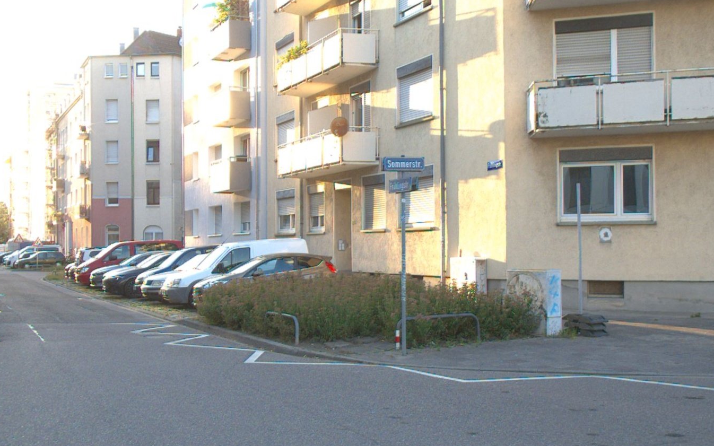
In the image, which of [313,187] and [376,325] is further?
[313,187]

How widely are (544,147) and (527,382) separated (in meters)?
10.5

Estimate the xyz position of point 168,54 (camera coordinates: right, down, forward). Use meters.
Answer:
(-16.37, -13.91, 73.72)

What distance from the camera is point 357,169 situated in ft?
88.8

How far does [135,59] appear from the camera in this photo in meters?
74.1

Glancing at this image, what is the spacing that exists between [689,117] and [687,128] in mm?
1081

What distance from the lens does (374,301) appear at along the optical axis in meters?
15.8

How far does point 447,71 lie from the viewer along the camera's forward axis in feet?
73.4

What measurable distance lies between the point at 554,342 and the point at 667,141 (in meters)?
7.26

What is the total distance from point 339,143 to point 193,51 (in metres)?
21.0

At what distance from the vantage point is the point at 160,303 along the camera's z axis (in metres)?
25.2

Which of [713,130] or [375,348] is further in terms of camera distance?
[713,130]

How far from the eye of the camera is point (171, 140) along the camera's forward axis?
73.8 m

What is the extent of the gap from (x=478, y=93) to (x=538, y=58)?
177cm

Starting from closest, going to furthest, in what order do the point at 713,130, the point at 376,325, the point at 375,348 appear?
the point at 375,348 < the point at 376,325 < the point at 713,130

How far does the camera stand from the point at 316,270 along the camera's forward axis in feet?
64.2

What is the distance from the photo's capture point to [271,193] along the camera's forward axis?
34169 millimetres

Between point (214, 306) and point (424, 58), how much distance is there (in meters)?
9.50

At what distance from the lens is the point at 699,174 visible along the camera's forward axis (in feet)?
62.1

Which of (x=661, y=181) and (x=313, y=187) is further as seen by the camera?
(x=313, y=187)

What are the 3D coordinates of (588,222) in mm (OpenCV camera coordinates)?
(5201, -13, 19565)

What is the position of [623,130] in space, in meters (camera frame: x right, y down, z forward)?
(5.89, -1.95, 19.27)

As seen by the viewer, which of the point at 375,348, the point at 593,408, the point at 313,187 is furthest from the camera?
the point at 313,187
